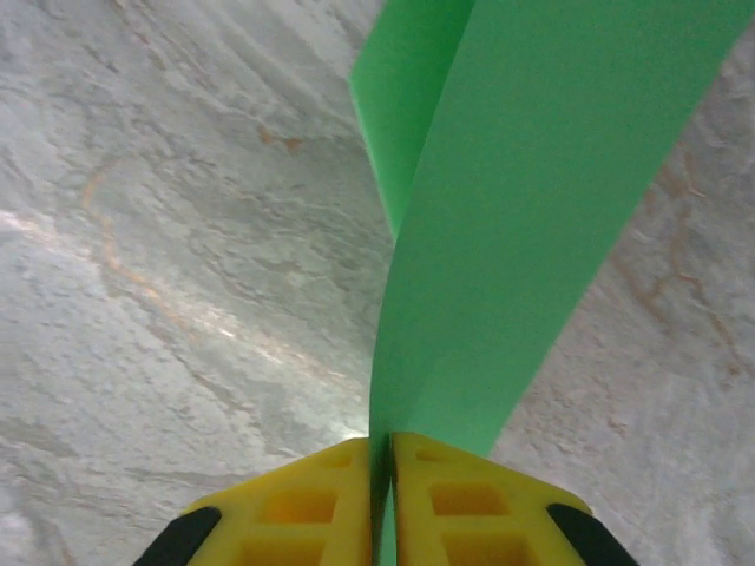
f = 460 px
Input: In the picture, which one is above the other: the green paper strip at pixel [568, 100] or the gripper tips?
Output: the green paper strip at pixel [568, 100]
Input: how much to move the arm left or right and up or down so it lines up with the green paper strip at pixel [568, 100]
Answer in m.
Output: right 0.053m and up 0.063m
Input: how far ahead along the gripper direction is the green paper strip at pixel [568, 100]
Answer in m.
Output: 0.070m
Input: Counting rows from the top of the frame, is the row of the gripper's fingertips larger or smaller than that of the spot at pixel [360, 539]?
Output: smaller
